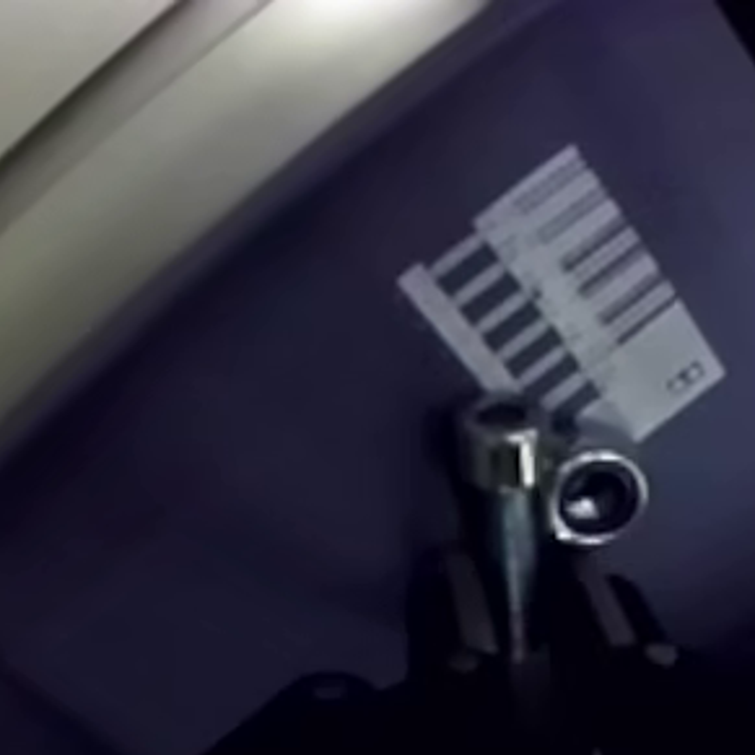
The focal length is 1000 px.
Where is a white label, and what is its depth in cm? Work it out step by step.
Pixel: (551, 302)
Opposite edges: (485, 386), (653, 255)
Span in pixels = √((653 - 485)² + (386 - 255)²) = 213 px
True span ≈ 3.6 cm
Depth = focal length × true span / span in pixels = 1000 × 3.6 / 213 = 16.9 cm
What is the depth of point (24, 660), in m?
0.182
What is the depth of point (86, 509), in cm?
16.9
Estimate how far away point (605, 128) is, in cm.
14.5
